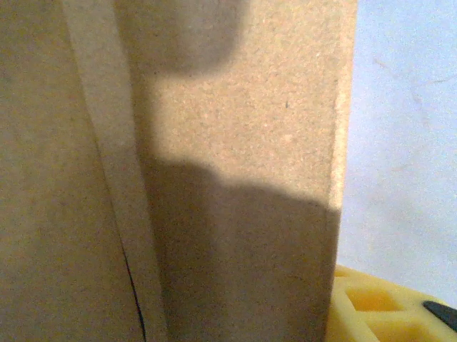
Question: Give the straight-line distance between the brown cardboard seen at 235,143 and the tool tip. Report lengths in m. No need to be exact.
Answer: 0.05 m.

